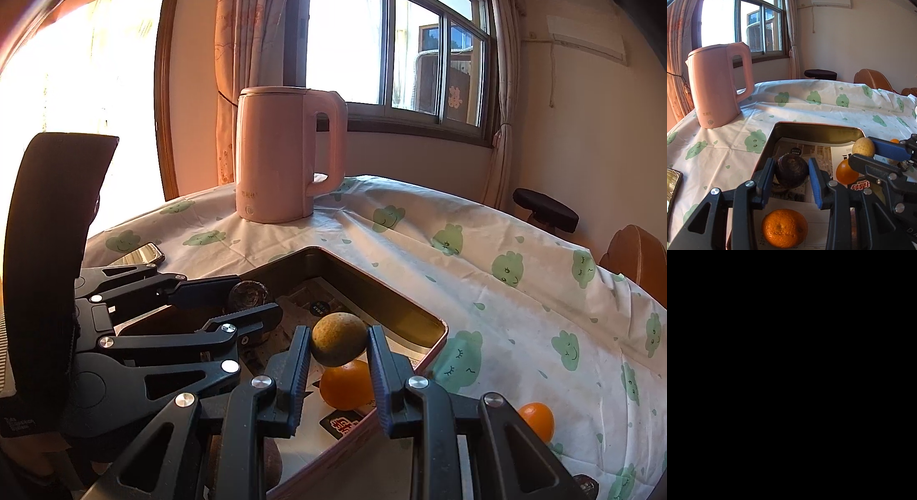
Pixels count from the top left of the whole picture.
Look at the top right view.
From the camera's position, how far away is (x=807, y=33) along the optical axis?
1876 mm

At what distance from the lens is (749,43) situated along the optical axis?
120.7 centimetres

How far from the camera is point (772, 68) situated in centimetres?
164.4

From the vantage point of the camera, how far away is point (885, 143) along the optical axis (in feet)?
0.296

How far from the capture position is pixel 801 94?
0.350 meters

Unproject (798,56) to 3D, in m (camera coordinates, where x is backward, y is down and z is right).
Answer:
(-2.157, -1.429, 0.143)

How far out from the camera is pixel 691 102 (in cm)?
58.1

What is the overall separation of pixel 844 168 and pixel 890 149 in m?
0.065

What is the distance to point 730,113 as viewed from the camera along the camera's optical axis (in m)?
0.284

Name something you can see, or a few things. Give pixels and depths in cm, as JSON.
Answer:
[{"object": "big orange", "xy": [784, 228], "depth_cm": 7.3}, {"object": "pink kettle", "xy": [717, 84], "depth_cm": 23.2}, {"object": "pink metal tin", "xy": [813, 129], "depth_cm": 19.3}, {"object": "small orange", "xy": [846, 172], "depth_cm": 12.8}, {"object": "dark brown round fruit", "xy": [791, 170], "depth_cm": 10.6}]

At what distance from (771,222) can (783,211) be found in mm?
17

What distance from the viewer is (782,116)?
0.958 ft

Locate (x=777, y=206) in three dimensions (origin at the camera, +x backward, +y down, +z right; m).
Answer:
(-0.118, 0.099, -0.018)

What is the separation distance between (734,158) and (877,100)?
0.451m

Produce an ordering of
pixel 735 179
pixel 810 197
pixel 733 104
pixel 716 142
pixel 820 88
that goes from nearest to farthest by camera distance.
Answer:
pixel 810 197
pixel 735 179
pixel 716 142
pixel 733 104
pixel 820 88

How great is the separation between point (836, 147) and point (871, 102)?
0.261 meters

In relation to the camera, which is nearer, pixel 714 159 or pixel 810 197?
pixel 810 197

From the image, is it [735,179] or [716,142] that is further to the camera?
[716,142]
